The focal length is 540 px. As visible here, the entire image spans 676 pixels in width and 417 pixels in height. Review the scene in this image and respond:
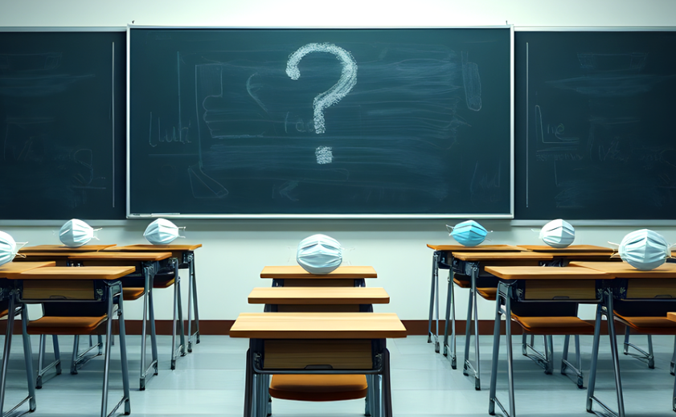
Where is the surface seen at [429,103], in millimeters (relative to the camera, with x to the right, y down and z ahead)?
(767, -886, 4555)

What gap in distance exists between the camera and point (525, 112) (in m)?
4.60

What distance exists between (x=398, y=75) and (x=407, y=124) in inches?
16.5

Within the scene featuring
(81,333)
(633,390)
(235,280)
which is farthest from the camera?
(235,280)

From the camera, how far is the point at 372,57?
178 inches

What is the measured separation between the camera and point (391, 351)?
3.95 metres

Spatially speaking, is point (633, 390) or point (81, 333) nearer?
point (81, 333)

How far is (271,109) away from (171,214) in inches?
47.8

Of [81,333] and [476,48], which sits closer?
[81,333]

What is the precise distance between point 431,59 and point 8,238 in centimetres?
341

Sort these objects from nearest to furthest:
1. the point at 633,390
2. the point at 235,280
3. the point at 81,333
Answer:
1. the point at 81,333
2. the point at 633,390
3. the point at 235,280

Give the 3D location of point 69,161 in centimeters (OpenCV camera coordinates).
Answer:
(-227, -39, 443)

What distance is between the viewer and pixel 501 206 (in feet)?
15.0

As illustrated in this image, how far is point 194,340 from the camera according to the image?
13.8 ft

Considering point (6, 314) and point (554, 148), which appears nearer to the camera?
point (6, 314)

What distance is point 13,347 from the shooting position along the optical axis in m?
3.99

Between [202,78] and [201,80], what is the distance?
0.02 m

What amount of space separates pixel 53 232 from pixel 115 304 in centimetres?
213

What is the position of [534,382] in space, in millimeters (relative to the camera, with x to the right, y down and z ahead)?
(1174, 1046, 3297)

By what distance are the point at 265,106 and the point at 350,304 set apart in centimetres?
265

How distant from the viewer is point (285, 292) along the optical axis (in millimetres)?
2208

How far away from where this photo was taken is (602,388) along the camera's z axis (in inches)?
125

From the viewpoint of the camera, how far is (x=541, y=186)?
182 inches
